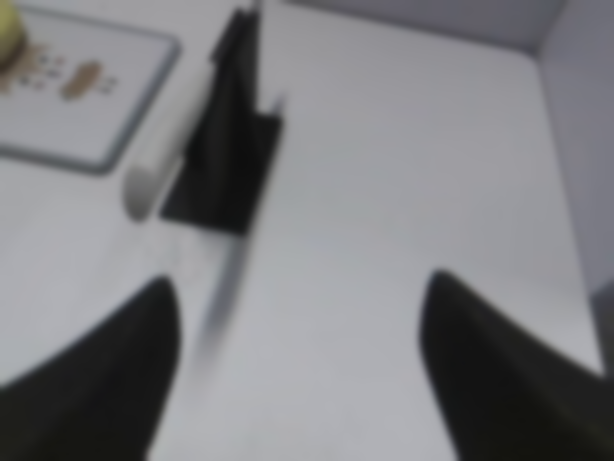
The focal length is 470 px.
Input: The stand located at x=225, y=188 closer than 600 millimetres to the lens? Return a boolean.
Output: true
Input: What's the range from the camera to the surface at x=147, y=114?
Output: 495 millimetres
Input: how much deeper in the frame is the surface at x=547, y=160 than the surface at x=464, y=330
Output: 427 millimetres
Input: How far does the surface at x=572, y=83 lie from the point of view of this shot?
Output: 532 millimetres
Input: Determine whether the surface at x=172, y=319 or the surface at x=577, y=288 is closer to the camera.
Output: the surface at x=172, y=319
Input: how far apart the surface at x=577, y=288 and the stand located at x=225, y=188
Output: 330 millimetres
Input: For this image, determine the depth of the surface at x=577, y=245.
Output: 456 millimetres
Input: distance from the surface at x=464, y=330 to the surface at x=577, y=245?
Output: 426 millimetres
